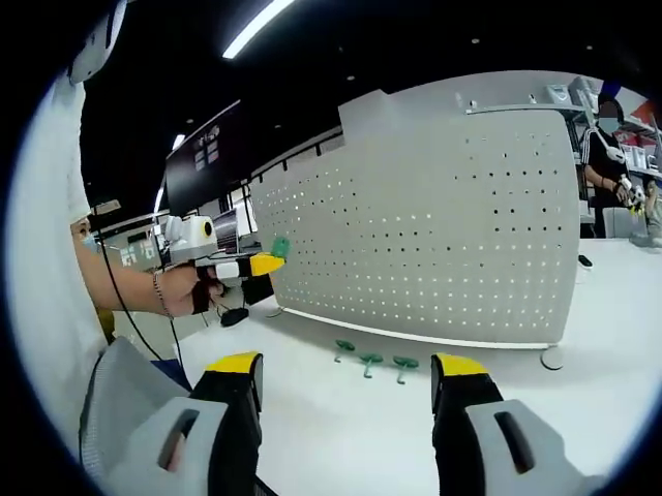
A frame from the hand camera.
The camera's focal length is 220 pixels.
range to the white tabletop @ (341, 412)	25 cm
depth of the large white perforated panel @ (446, 227)	30 cm
closer to camera (the point at (380, 113) vs the point at (506, 242))	the point at (506, 242)
the point at (283, 209) depth	50 cm
farther from viewpoint the point at (389, 107) vs the point at (200, 304)	the point at (389, 107)
3D distance between the large white perforated panel @ (446, 227) and the white tabletop @ (341, 412)	31 cm
the point at (517, 155) range from camera	20 cm
distance from camera to the point at (451, 83)	187 cm
